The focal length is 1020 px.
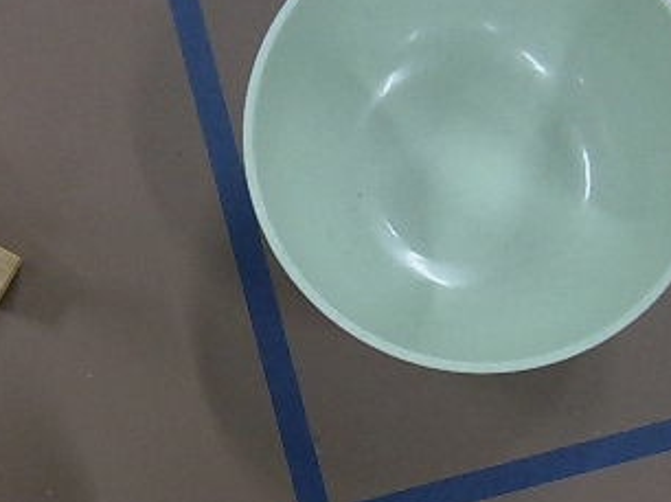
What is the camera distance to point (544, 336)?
0.294 meters

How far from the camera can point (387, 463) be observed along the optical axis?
0.332 metres

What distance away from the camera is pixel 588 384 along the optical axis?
335 millimetres

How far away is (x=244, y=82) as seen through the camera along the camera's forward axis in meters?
0.353

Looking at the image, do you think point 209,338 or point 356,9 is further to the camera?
point 209,338

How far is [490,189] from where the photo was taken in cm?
33.4

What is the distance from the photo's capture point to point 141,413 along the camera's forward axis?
335mm

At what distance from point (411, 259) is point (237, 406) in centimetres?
7.5

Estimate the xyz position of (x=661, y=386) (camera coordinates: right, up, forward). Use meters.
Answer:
(0.108, -0.045, 0.335)

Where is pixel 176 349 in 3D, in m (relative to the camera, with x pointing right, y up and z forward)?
(-0.053, -0.033, 0.339)

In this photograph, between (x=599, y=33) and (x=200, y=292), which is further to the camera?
(x=200, y=292)

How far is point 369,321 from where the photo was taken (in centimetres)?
29.4

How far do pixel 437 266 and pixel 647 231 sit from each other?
2.62 inches

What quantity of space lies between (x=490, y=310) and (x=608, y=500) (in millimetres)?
77

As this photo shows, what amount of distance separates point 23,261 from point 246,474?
10.3cm

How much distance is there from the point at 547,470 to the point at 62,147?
7.68 inches

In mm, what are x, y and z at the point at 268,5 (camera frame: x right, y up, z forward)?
(-23, 83, 358)

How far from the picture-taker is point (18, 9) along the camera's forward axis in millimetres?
358

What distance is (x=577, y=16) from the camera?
1.037 feet

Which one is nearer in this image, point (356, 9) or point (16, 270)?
point (356, 9)
